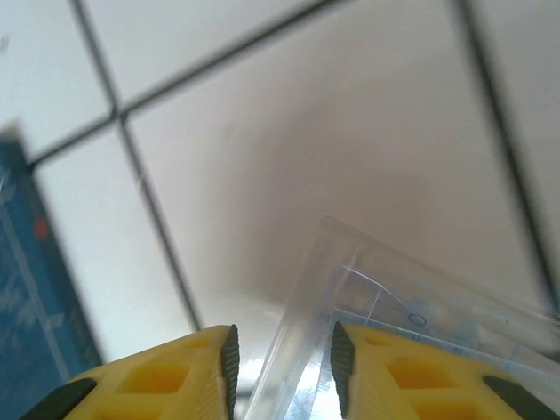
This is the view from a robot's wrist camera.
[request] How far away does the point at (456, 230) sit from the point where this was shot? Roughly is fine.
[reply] 8 cm
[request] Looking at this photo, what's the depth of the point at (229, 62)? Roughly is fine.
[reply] 10 cm
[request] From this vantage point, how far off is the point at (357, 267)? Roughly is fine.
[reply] 9 cm
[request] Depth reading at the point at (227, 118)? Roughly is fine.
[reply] 10 cm
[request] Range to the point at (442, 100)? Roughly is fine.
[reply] 8 cm
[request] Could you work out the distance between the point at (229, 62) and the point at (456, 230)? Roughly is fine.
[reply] 7 cm
